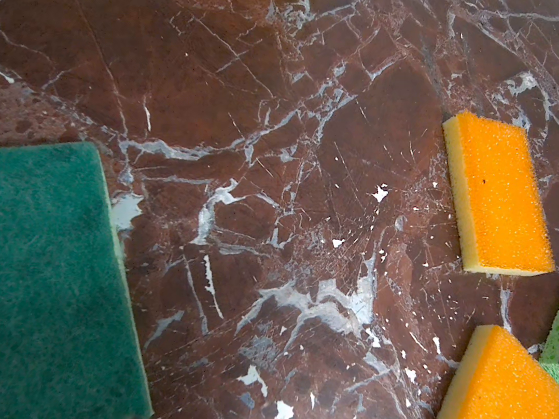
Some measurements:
If the orange sponge at pixel 493,180 and the green sponge at pixel 27,378 traded places in a tray, with the green sponge at pixel 27,378 moving to where the orange sponge at pixel 493,180 is, which way in the image would the green sponge at pixel 27,378 move, right or left? right
Were the orange sponge at pixel 493,180 and the green sponge at pixel 27,378 swapped, would the camera then see the orange sponge at pixel 493,180 to the right or left of the green sponge at pixel 27,378? left
If a portrait-mode effect kept the foreground crisp and blurred the background, which of the green sponge at pixel 27,378 or the orange sponge at pixel 493,180 would end up blurrier? the orange sponge
